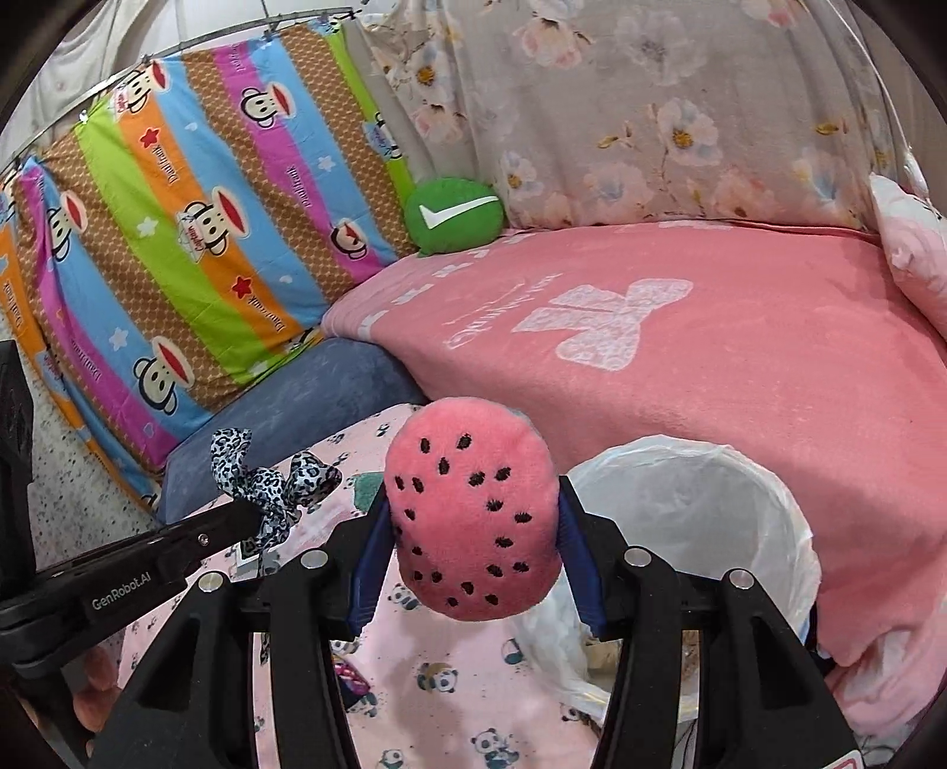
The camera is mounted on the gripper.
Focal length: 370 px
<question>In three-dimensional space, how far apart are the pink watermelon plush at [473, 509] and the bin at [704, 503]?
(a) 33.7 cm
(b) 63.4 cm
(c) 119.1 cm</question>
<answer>a</answer>
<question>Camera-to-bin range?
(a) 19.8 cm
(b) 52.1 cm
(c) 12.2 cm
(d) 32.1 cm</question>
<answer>d</answer>
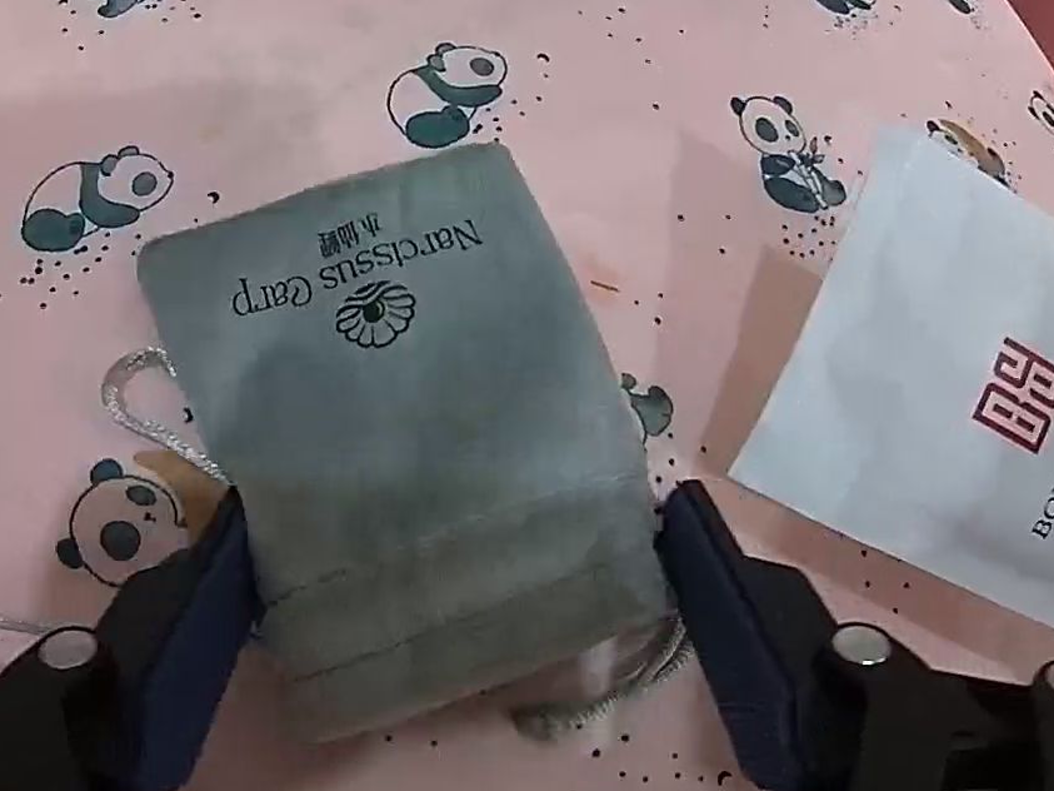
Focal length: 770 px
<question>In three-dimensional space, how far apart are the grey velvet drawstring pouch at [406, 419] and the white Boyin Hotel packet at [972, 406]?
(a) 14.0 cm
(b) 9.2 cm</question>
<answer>b</answer>
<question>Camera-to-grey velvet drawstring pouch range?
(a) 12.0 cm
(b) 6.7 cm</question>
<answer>a</answer>
